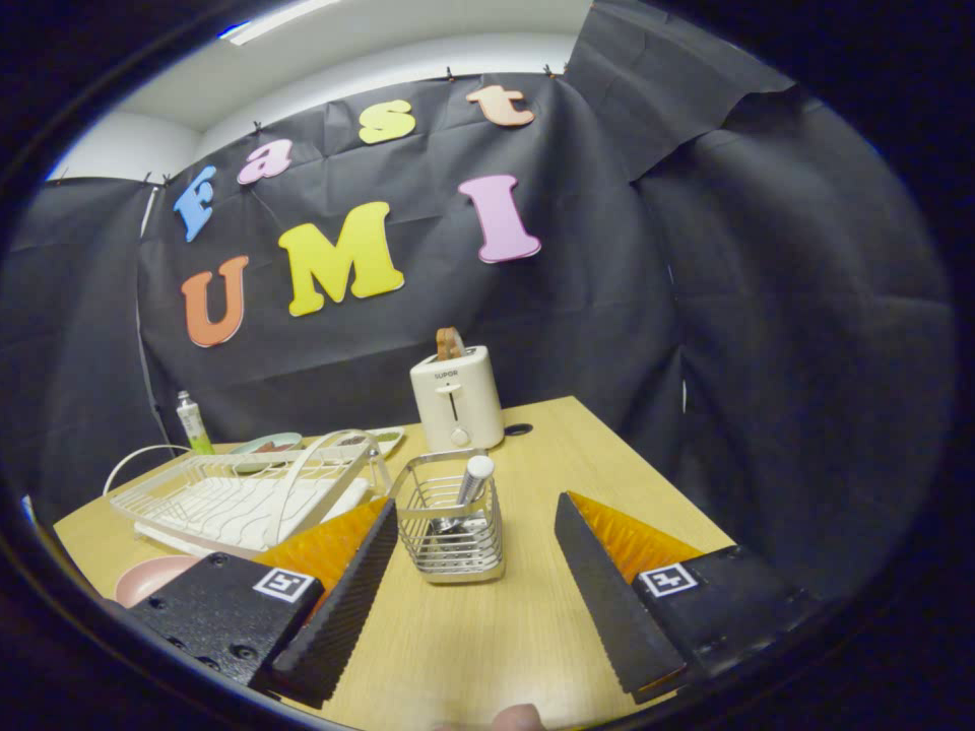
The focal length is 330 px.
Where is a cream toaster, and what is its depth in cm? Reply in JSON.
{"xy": [457, 396], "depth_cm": 47.1}
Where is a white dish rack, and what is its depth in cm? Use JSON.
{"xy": [245, 497], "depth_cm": 36.5}
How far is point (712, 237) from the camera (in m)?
0.521
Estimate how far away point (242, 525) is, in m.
0.287
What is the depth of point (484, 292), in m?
0.789
